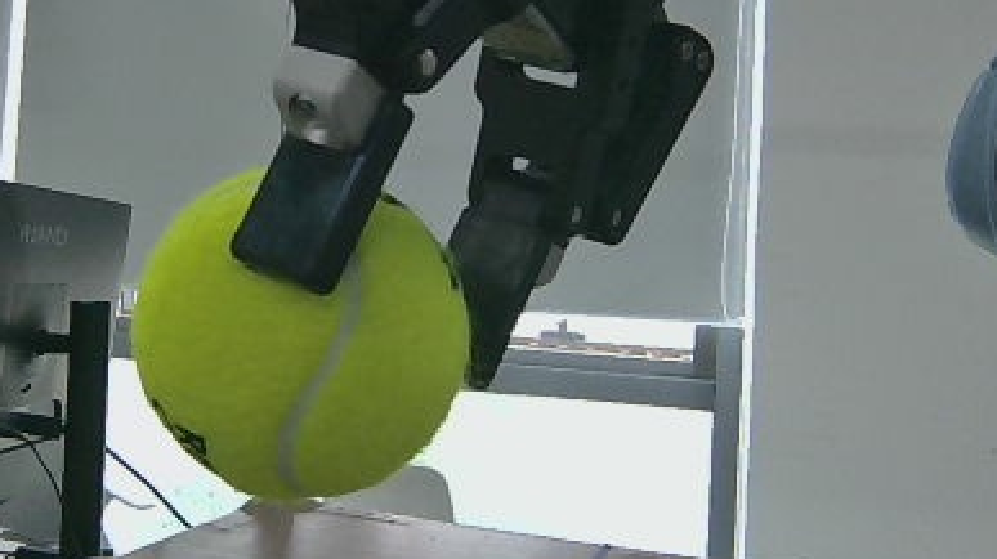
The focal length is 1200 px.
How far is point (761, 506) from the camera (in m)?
2.311
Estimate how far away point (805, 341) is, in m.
2.303
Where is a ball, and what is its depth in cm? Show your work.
Location: (300, 392)
Endpoints: (134, 308), (462, 375)
Size in pixels = sqrt((462 - 134)^2 + (375 - 308)^2) = 335 px
Actual size ≈ 6.6 cm
Depth = focal length * actual size / size in pixels = 1200 * 6.6 / 335 = 23.6 cm
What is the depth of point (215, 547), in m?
1.158
